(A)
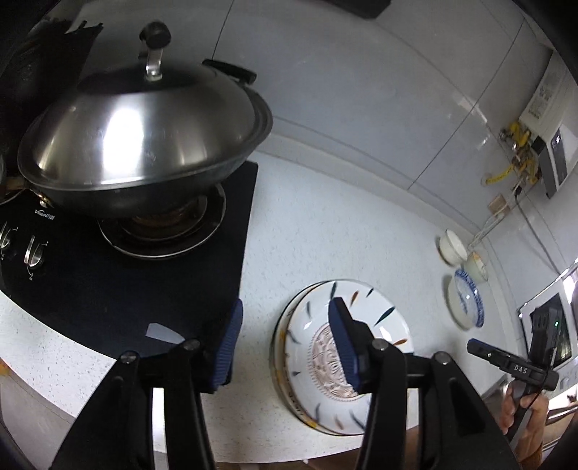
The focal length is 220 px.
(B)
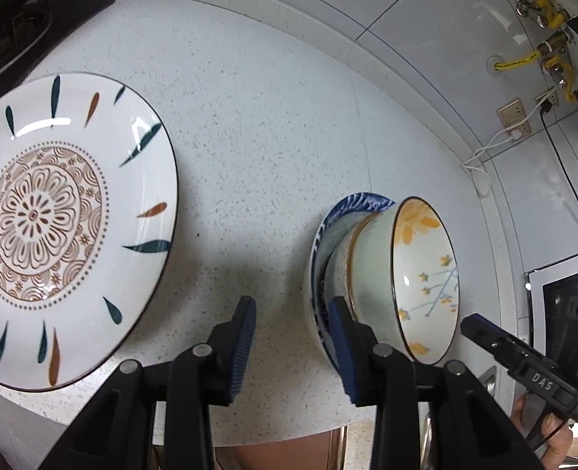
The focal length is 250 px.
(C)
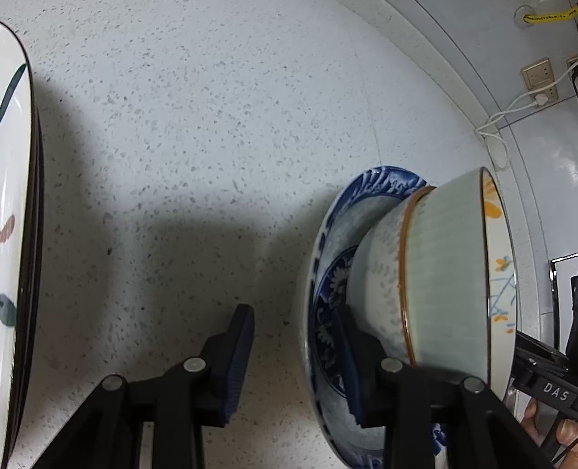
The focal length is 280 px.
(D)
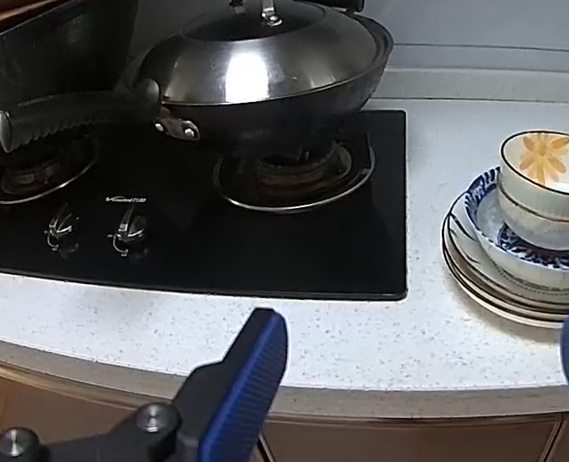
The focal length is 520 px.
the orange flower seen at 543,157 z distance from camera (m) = 0.438
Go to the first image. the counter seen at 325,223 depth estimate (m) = 0.400
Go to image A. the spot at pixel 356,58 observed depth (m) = 0.320
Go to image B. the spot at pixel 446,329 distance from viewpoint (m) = 0.172
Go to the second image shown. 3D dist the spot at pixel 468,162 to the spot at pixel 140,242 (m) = 0.821
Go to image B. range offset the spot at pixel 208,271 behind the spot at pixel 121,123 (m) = 0.048
